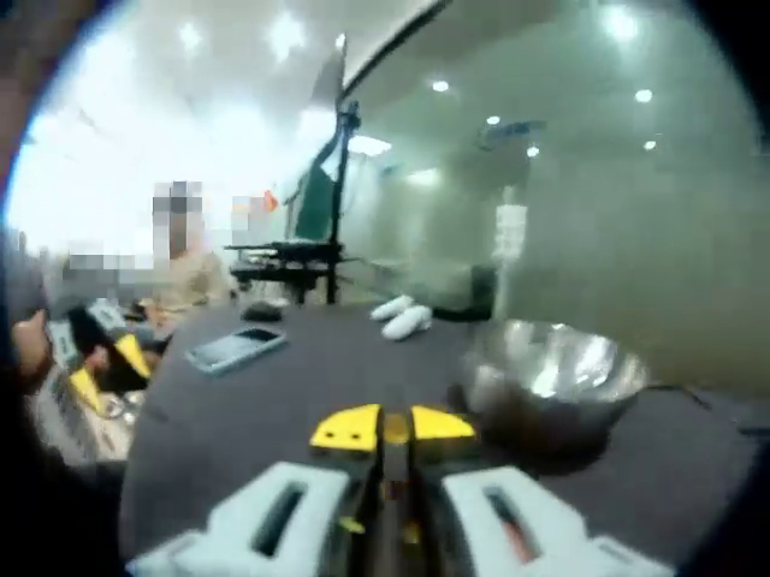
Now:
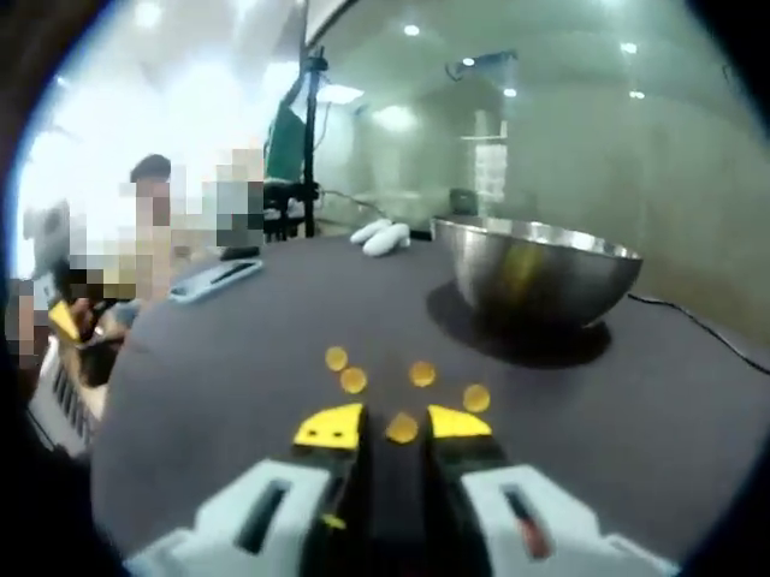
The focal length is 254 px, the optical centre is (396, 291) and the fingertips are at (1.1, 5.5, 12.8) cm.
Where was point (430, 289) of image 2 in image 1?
[448, 383]
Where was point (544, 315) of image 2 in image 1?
[552, 439]
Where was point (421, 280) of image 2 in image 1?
[441, 371]
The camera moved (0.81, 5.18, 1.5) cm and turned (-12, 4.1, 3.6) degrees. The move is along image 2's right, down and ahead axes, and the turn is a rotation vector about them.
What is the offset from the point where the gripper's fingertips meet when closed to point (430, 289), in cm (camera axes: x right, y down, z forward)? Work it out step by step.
In image 1: (448, 383)
Lens distortion: too large to triangulate
Depth ≈ 31.0 cm
Right of the camera = (x − centre x) × depth / focal length = (430 − 396) × 31.0 / 254 = 4.1 cm
Down from the camera = (y − centre y) × depth / focal length = (289 − 291) × 31.0 / 254 = -0.2 cm
Offset = (right, down, depth) − fingertips = (4.1, -0.2, 31.0) − (1.1, 5.5, 12.8) = (3.0, -5.7, 18.2) cm
If I closed now, would that point be between the fingertips? no
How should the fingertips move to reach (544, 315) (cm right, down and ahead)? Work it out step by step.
In image 1: (552, 439)
Lens distortion: too large to triangulate
Depth ≈ 14.4 cm
Right of the camera ≈ 9.6 cm
Down from the camera ≈ 1.6 cm
Offset = (right, down, depth) − fingertips = (9.6, 1.6, 14.4) − (1.1, 5.5, 12.8) = (8.5, -3.9, 1.6) cm
If I closed now, would that point be between the fingertips? no
